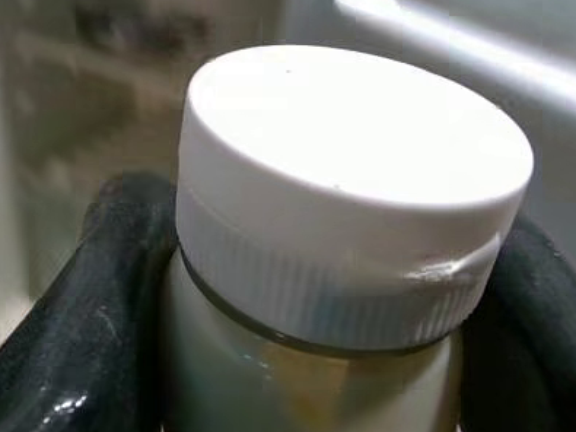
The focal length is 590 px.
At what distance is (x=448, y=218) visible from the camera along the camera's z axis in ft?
0.18

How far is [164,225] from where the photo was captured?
0.07 meters

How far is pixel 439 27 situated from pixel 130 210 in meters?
0.18

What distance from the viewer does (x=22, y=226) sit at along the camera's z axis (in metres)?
0.66

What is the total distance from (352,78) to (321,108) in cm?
1.2

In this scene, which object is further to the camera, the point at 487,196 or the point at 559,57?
the point at 559,57

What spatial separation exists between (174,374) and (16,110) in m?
0.59

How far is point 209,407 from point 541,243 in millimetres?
44

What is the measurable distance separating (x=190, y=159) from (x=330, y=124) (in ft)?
0.05

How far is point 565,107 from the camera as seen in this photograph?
0.20 meters

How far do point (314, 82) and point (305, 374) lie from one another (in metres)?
0.04

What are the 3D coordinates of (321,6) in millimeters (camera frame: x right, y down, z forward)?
(15, -95, 262)

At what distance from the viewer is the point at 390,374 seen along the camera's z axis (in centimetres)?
6.4

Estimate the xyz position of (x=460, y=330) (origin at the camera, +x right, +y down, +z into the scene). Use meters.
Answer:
(0.021, 0.014, 0.074)

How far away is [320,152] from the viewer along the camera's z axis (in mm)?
58

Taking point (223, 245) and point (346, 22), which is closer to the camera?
point (223, 245)

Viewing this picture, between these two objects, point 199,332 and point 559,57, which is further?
point 559,57

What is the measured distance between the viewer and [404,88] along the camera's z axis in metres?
0.08

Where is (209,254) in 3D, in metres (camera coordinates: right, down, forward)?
(-0.008, 0.004, 0.062)

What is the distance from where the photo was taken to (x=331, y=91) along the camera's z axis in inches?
2.84

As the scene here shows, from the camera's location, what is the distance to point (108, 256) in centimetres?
6.7
